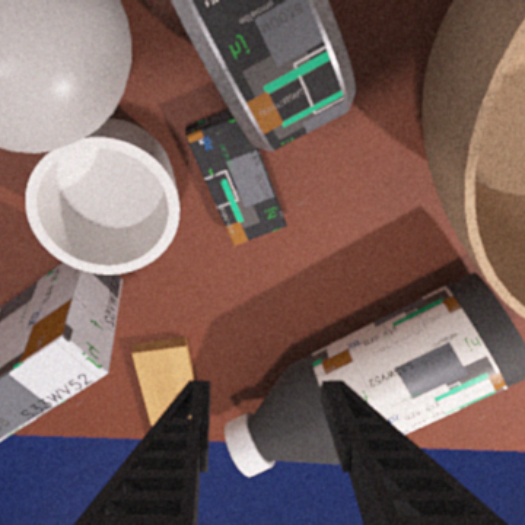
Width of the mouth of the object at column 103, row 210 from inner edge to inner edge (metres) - 0.05 meters
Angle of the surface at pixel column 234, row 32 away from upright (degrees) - 85 degrees
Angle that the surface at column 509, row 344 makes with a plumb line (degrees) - 65 degrees
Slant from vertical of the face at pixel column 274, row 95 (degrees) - 69 degrees
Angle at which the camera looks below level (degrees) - 57 degrees
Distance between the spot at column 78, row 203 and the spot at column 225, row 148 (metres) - 0.07 meters
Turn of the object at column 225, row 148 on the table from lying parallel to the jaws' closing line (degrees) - 69 degrees
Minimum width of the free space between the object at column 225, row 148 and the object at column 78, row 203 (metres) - 0.01 meters
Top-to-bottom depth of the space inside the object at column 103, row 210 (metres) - 0.03 meters
